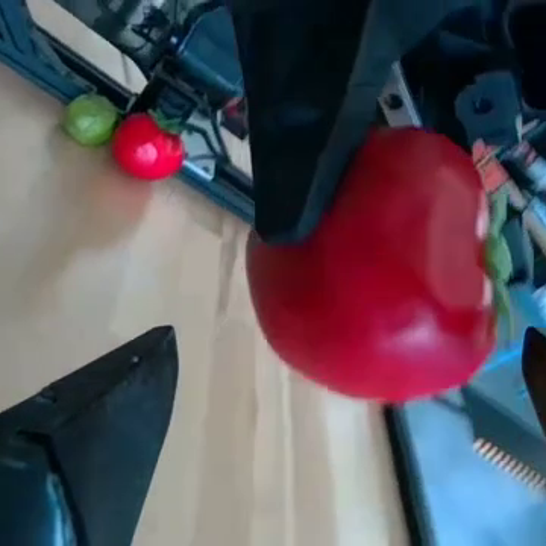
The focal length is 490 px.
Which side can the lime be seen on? left
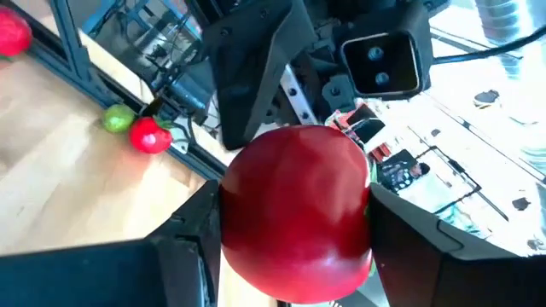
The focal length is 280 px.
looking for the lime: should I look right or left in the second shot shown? left
